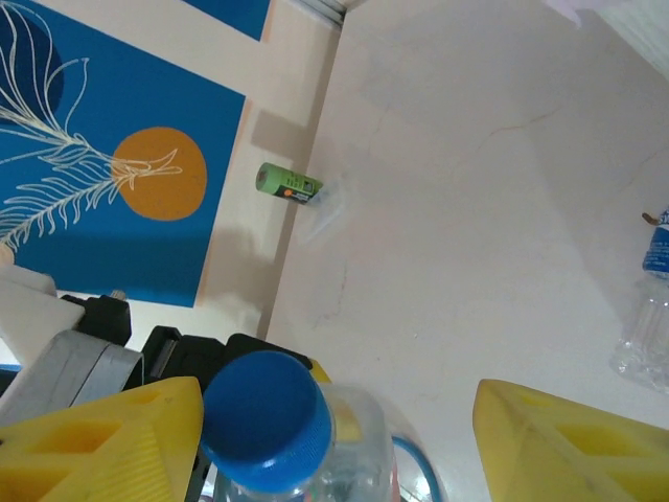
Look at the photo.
the smooth blue plastic cap at (268, 418) offset left or right:
0.6 inches left
